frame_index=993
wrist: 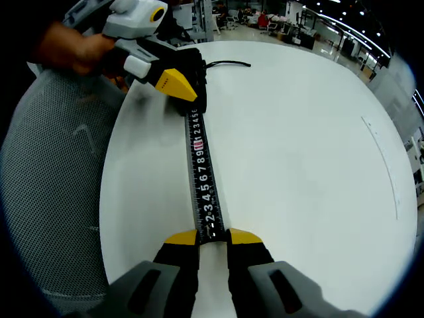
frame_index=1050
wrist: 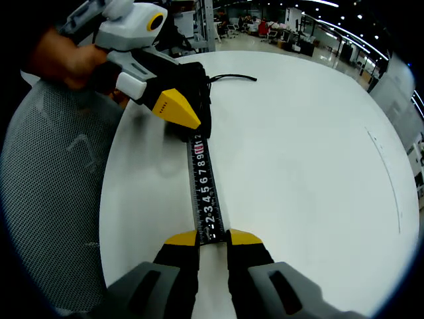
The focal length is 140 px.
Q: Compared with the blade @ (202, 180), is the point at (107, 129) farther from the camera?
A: Yep.
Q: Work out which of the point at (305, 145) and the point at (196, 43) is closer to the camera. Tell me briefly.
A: The point at (305, 145), by the look of it.
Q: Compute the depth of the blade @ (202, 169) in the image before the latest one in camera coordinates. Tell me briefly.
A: Close to 5.6 inches.
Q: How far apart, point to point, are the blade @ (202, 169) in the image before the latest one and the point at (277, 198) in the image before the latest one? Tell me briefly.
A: Estimated: 3.4 inches.
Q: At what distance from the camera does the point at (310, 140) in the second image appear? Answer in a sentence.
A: The point at (310, 140) in the second image sits about 7.0 inches away.
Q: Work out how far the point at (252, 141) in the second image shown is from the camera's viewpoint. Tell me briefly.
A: About 7.0 inches.
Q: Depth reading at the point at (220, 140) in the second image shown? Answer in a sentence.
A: I'd estimate 7.2 inches.
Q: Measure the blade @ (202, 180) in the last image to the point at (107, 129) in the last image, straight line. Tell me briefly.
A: Just about 8.7 inches.
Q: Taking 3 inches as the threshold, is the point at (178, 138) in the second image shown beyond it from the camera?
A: Yep.
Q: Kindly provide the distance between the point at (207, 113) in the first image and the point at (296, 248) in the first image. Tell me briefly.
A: About 8.3 inches.
